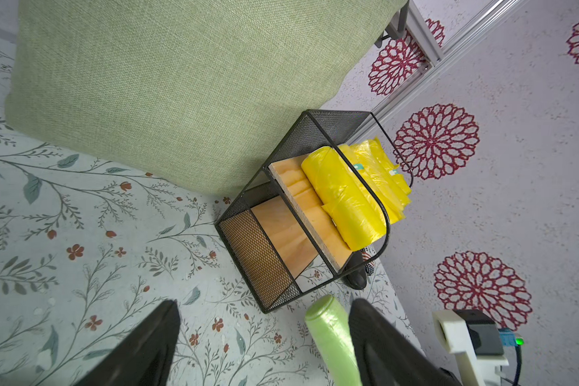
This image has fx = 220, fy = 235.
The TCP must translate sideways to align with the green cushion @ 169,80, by 11cm left.
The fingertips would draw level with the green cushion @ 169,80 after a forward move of 19cm.
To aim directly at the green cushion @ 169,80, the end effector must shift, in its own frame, up.
